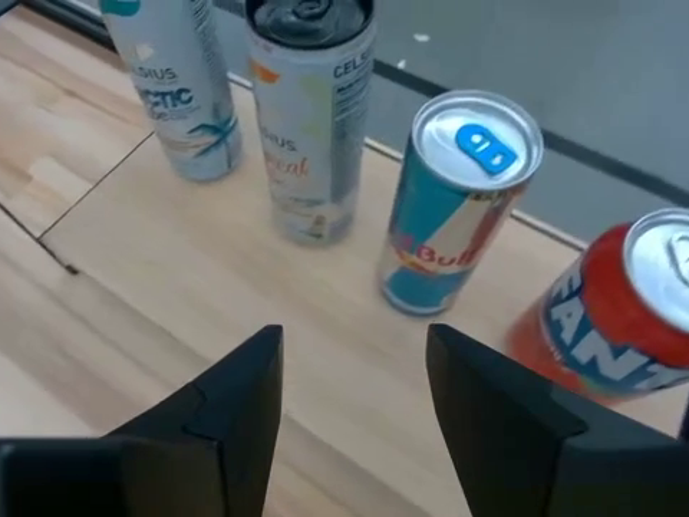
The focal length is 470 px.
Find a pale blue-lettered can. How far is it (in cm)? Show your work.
Location: (180, 86)
Endpoints: (137, 94), (226, 75)
Size in pixels = √((226 − 137)² + (94 − 75)²) = 91 px
Physical size ≈ 5.3 cm
Distance = focal length × physical size / size in pixels = 470 × 5.3 / 91 = 27.4 cm
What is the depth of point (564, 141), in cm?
146.2
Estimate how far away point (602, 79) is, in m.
1.58
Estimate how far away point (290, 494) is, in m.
0.29
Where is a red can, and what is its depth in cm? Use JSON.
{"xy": [645, 323], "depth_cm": 16.6}
